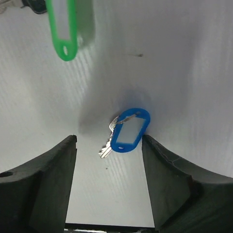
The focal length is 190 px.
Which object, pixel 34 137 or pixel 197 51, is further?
pixel 34 137

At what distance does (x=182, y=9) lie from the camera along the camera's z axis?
0.099 m

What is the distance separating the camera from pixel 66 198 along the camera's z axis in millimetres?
115

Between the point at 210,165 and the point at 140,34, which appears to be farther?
the point at 210,165

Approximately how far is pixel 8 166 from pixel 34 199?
0.160 metres

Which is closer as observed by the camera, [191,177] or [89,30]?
[191,177]

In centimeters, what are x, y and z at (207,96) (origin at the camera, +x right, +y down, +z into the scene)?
(5.9, -1.3, 12.4)

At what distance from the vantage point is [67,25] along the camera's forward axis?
99mm

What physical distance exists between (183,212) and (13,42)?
5.29 inches

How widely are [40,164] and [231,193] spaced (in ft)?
0.245

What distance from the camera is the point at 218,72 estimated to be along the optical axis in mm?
114

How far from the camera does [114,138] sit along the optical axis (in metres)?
0.153

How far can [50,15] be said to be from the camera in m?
0.102

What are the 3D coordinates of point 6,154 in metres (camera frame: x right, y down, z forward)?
(-0.112, 0.038, 0.188)

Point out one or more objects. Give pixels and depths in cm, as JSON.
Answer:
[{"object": "green-tagged key", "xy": [69, 29], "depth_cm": 9.9}, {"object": "blue-tagged key", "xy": [128, 132], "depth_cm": 14.8}]

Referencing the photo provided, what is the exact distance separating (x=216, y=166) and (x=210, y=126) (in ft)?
0.140

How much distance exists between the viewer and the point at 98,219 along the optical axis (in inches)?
9.28

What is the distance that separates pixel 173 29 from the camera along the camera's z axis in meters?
0.105
